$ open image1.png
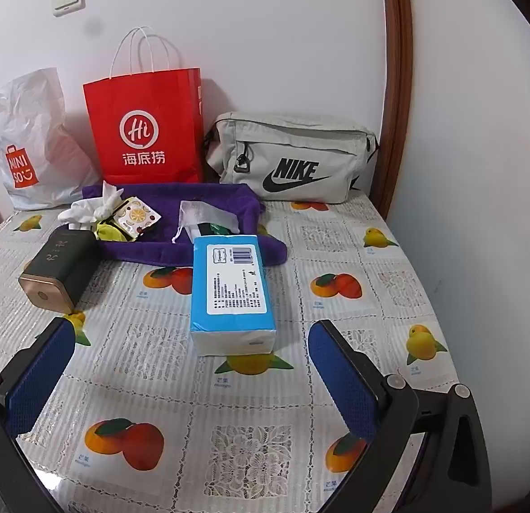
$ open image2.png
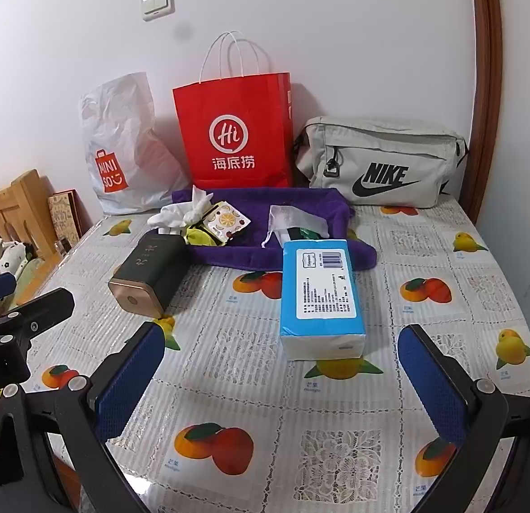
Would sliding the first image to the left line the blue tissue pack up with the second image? no
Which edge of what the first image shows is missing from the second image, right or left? right
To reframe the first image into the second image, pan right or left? left
